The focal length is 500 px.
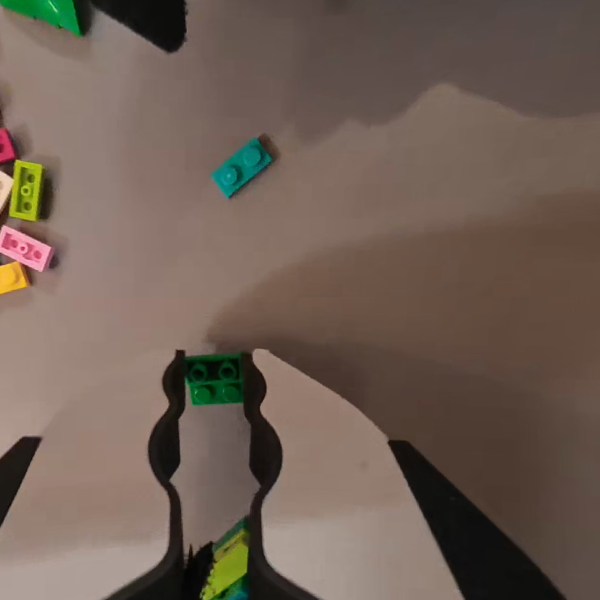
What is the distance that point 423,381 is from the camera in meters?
0.156

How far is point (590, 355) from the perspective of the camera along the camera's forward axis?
0.519 feet

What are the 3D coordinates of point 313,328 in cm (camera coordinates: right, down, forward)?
(0.3, 1.0, 15.4)

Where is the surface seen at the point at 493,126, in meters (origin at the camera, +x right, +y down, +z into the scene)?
(0.049, -0.044, 0.157)

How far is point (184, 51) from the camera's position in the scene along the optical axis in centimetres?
15.2

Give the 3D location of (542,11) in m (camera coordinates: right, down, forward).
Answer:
(0.059, -0.071, 0.158)

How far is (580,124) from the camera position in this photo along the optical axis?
6.22 inches

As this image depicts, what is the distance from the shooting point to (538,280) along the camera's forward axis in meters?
0.158

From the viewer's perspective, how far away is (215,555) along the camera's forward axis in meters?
0.144

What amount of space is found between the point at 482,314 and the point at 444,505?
0.084m

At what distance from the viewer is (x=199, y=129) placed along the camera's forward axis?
6.01 inches

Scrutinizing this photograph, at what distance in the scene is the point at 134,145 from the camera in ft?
0.496

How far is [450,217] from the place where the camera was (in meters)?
0.156
